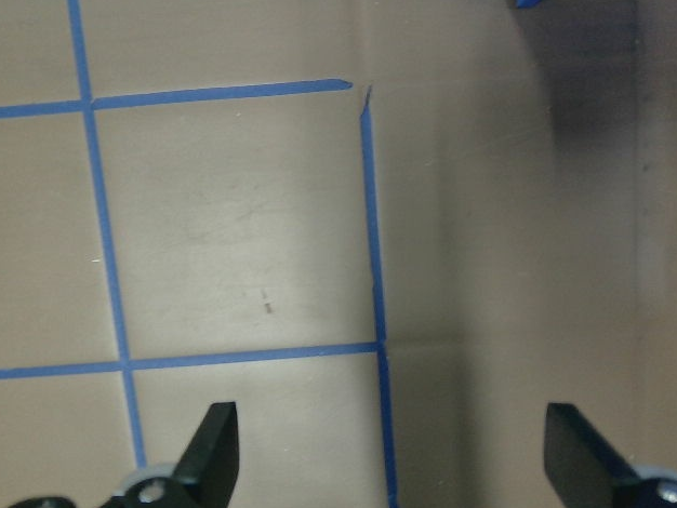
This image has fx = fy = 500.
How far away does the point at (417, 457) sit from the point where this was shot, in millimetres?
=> about 479 millimetres
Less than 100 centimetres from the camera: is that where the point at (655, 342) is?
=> yes
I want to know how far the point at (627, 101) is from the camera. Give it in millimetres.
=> about 434 millimetres
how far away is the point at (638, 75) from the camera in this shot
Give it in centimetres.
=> about 43.1 centimetres
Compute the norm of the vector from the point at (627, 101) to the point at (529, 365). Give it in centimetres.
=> about 25.2 centimetres
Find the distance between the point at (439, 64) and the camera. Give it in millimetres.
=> about 432 millimetres
